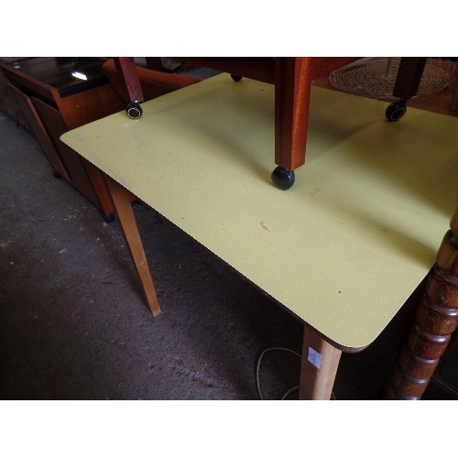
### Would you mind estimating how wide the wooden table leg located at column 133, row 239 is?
0.06 metres.

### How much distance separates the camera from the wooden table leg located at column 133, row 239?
1.90 metres.

